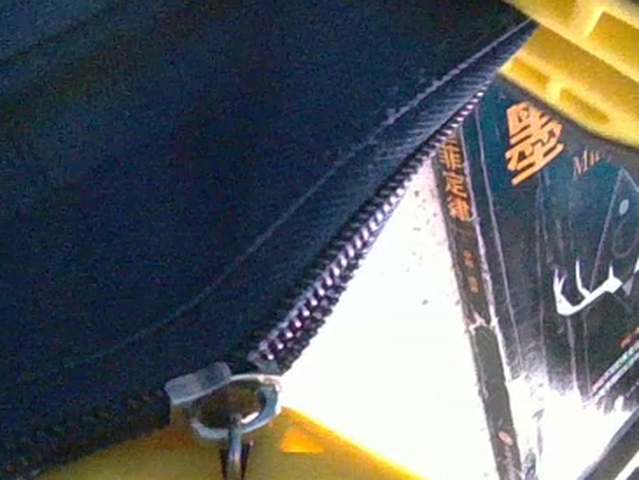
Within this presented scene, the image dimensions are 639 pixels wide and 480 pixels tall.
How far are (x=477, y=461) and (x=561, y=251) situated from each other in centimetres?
9.6

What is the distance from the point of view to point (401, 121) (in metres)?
0.10

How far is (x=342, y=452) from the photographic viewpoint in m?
0.08

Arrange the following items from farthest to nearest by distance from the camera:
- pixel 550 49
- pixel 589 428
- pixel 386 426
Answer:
pixel 589 428, pixel 386 426, pixel 550 49

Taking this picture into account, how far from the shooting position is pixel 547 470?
301 millimetres

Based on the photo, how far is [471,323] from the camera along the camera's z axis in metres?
0.25

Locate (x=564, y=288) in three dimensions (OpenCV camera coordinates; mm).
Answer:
(88, 17, 263)

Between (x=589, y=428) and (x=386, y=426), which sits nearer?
(x=386, y=426)

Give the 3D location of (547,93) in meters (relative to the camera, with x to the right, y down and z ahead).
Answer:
(0.041, -0.027, 0.128)

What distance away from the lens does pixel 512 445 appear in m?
0.28

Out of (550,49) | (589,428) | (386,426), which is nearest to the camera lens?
(550,49)

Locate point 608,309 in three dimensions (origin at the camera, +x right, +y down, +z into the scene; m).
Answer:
(0.113, 0.027, 0.289)

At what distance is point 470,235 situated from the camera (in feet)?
0.73

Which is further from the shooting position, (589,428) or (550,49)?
(589,428)

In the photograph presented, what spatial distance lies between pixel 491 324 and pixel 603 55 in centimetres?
16.1

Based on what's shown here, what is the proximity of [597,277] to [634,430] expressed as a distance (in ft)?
0.42

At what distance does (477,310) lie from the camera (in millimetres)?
245

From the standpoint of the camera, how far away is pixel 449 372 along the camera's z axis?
259 mm

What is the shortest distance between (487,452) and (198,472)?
0.796 ft

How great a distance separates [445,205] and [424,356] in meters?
0.06

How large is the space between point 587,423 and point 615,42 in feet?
0.83

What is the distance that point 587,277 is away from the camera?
0.892ft
